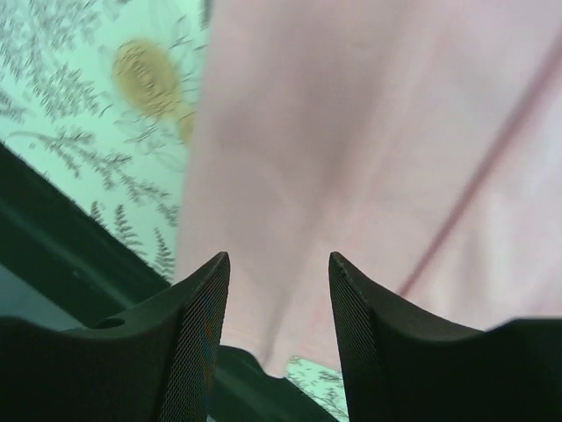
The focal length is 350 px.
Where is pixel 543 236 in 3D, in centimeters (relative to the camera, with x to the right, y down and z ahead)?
(14.5, 1.2, 18.9)

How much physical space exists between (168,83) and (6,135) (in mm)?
130

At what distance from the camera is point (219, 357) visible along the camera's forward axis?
0.306 m

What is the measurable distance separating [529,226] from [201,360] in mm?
186

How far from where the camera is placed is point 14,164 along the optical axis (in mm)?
240

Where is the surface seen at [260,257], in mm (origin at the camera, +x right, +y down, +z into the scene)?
(-14, 29, 237)

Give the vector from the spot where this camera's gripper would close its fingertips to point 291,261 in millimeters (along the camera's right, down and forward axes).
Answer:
(9, 12, 84)

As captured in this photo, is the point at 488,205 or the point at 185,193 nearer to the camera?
the point at 488,205

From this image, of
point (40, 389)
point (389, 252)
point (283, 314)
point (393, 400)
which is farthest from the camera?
point (283, 314)

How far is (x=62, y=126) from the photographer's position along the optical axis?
0.215 meters

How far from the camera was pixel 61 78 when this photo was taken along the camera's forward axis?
198 millimetres

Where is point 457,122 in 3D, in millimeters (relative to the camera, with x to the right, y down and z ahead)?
(87, -45, 168)

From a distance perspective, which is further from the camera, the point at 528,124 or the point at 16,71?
the point at 16,71

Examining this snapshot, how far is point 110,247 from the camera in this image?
0.263 meters

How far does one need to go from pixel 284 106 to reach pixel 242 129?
0.090 feet

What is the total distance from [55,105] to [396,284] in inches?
9.51

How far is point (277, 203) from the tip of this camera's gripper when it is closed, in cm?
6.8

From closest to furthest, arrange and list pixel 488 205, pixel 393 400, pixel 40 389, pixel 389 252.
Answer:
pixel 40 389 → pixel 393 400 → pixel 488 205 → pixel 389 252

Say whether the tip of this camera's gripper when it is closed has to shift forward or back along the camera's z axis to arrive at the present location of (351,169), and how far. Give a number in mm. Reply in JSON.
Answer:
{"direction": "forward", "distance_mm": 42}

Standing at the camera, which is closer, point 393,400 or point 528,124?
point 393,400

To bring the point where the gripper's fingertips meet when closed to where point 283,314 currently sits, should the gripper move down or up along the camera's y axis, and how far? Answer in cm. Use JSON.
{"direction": "down", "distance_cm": 5.6}

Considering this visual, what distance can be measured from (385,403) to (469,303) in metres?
0.186

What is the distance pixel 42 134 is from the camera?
0.221 meters

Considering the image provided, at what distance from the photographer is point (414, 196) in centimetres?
19.2

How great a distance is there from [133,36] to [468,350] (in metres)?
0.201

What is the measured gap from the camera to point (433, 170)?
182 mm

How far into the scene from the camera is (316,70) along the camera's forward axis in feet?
0.553
